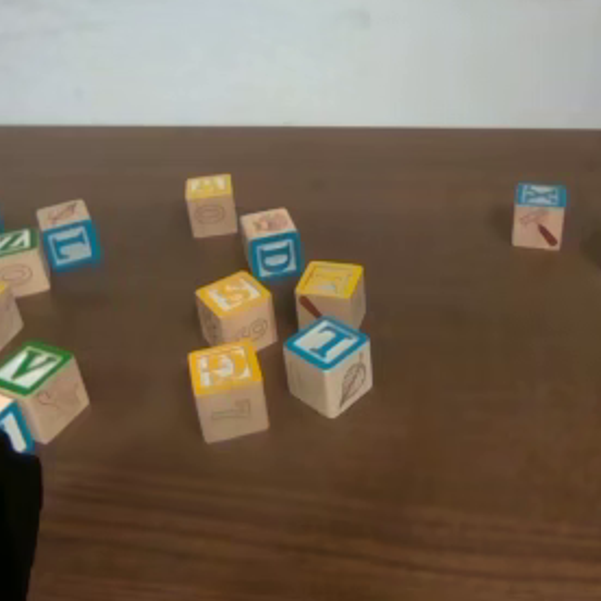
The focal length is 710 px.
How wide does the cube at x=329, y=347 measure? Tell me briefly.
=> roughly 0.040 metres
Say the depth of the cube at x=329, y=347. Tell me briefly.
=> Roughly 0.329 metres.
